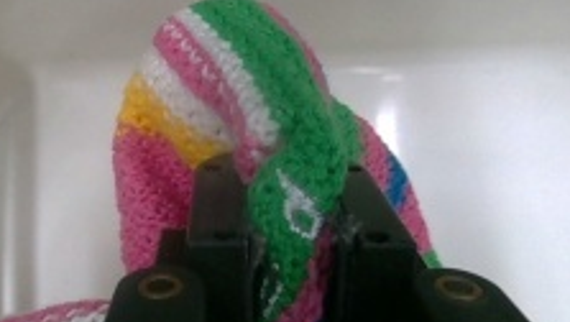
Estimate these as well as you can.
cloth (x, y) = column 244, row 113
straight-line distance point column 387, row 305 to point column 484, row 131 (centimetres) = 15.2
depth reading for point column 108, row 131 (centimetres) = 18.9
